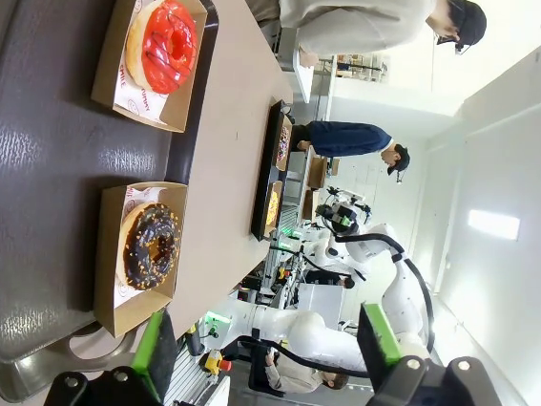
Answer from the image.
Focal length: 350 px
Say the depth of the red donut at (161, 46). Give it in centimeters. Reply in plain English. The z-distance from the camera to the red donut at (161, 46) is 27.5 centimeters.
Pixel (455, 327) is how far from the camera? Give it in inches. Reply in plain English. The camera is separated from pixel (455, 327) by 119.6 inches.
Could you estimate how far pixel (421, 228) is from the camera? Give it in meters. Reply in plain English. The distance from the camera to pixel (421, 228) is 4.596 meters.
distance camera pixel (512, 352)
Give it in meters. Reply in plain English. Measured from the camera, pixel (512, 352) is 2.007 meters away.
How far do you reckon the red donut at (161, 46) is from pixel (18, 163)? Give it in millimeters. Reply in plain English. Straight-line distance, the red donut at (161, 46) to pixel (18, 163): 159 millimeters.
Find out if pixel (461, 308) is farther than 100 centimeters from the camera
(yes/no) yes
